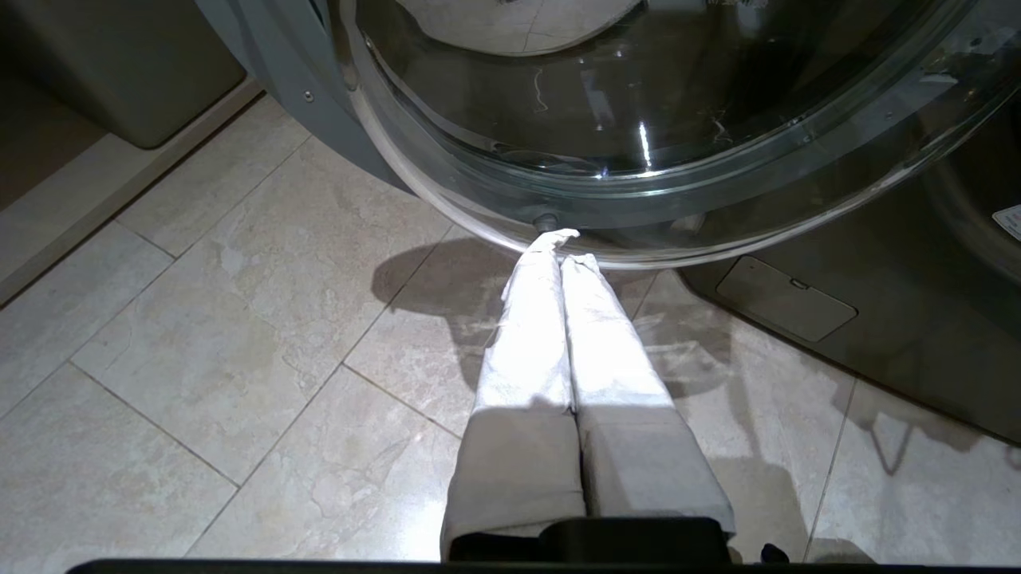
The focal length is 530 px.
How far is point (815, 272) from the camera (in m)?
0.65
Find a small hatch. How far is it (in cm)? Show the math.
Position in the image: (785, 300)
Edge pixels: (726, 275), (835, 329)
Size in pixels = sqrt((835 - 726)^2 + (329 - 275)^2) = 122 px
Real size: about 16.0 cm
Distance from the camera = focal length * real size / size in pixels = 530 * 16.0 / 122 = 69.5 cm
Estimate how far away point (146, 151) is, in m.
0.88
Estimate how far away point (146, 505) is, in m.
0.67
